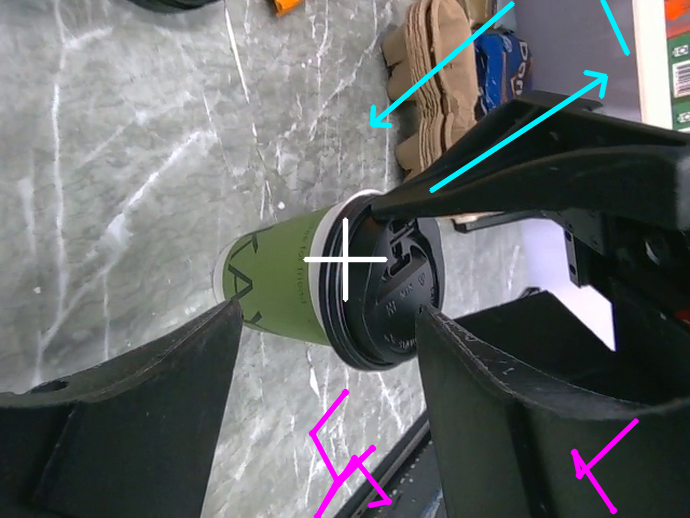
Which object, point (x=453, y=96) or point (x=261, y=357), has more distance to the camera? point (x=453, y=96)
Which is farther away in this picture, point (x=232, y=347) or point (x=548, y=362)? point (x=548, y=362)
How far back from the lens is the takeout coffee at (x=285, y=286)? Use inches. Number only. 8.5
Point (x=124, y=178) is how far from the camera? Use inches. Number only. 8.9
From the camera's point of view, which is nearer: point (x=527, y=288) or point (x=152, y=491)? point (x=152, y=491)
